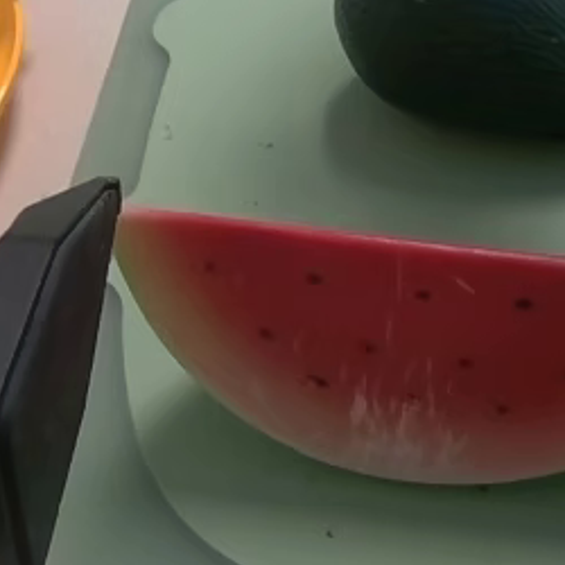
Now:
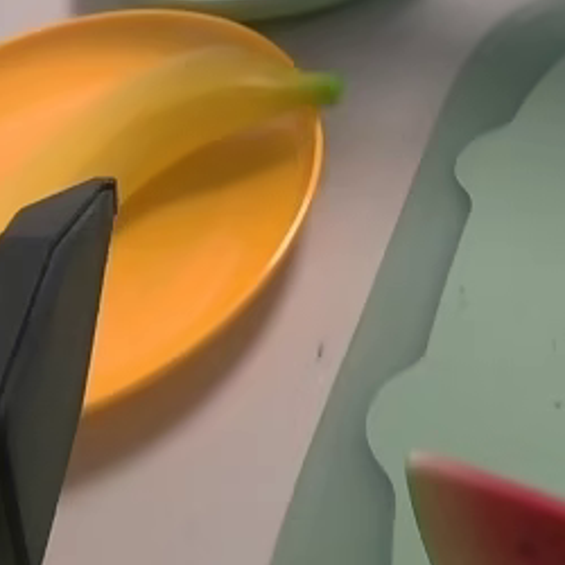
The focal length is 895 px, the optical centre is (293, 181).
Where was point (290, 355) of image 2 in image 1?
[14, 208]
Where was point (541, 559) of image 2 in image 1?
[223, 264]
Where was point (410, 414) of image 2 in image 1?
hidden
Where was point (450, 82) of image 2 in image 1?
out of view
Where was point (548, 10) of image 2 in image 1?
out of view
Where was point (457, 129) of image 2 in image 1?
out of view
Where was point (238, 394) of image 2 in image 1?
out of view
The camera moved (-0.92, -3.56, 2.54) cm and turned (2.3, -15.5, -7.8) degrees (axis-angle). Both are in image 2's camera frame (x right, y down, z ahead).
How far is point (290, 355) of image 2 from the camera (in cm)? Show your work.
Match in image 1: (14, 208)
Lens distortion: small
Without the rotation = (14, 208) rotated by (-2.3, 15.5, 7.8) degrees = (260, 222)
Disparity in y = 222 - 355 = -133 px
Pixels from centre = 222 - 181 = 41 px
Depth = (focal length × move down - pixels from centre × move ahead) / disparity = (895 × (-3.56) - 41 × 2.54) / (-133) = (-3186.2 - 104.14) / (-133) = -3290.34 / (-133) = 24.7 cm
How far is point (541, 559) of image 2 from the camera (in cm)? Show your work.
Match in image 1: (223, 264)
Lens distortion: small
Without the rotation = (223, 264) rotated by (-2.3, 15.5, 7.8) degrees = (453, 308)
Disparity in y = 308 - 559 = -251 px
Pixels from centre = 308 - 181 = 127 px
Depth = (focal length × move down - pixels from centre × move ahead) / disparity = (895 × (-3.56) - 127 × 2.54) / (-251) = (-3186.2 - 322.58) / (-251) = -3508.78 / (-251) = 14.0 cm
